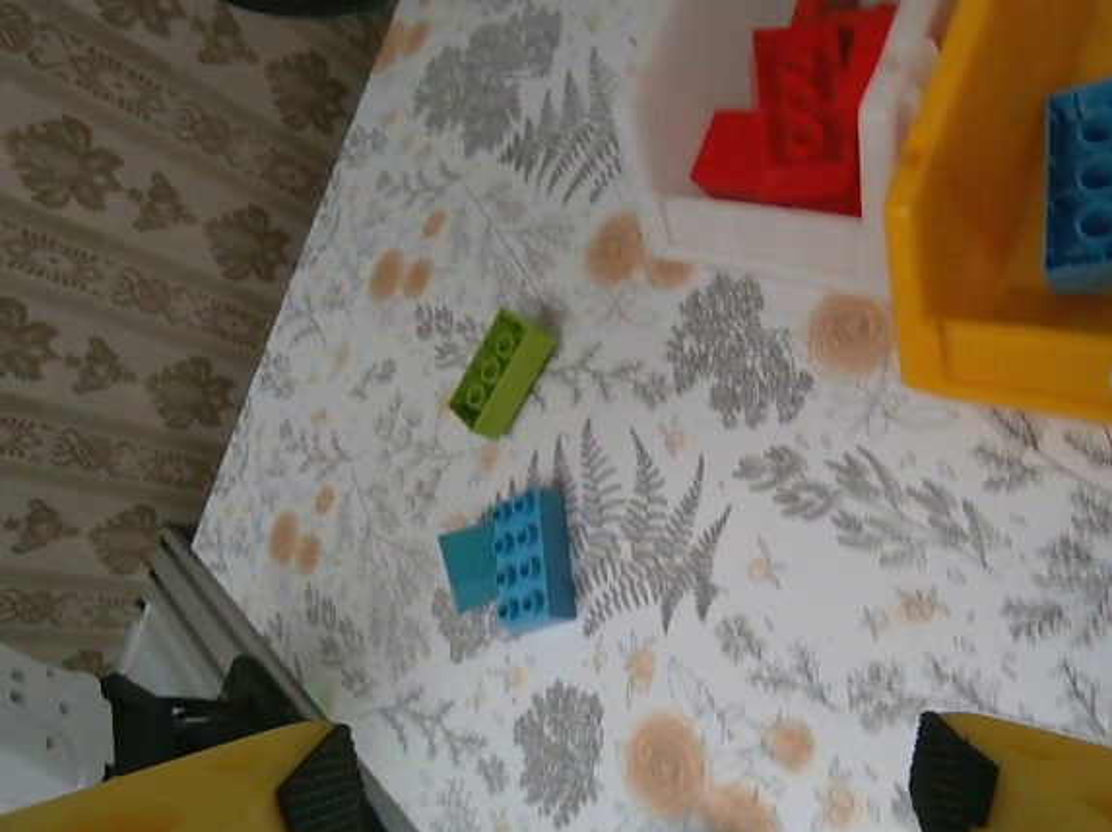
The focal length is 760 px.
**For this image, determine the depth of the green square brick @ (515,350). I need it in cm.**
39.6

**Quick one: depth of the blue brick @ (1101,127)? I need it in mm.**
236

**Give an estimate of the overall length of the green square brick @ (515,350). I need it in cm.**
6.3

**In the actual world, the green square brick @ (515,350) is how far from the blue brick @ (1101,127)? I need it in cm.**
26.7

